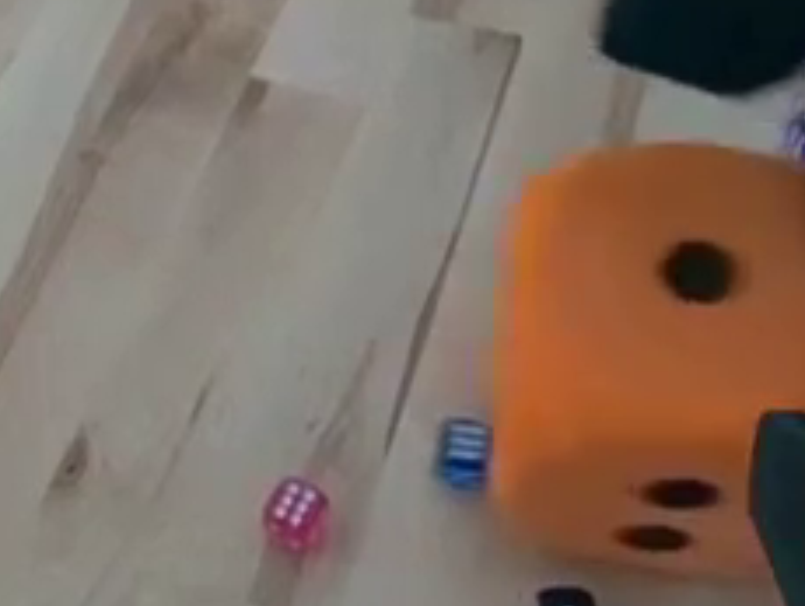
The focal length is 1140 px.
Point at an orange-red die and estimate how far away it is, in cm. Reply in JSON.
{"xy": [684, 373], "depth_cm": 22.9}
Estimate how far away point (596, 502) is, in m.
0.26
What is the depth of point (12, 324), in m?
0.35
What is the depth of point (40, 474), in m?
0.32
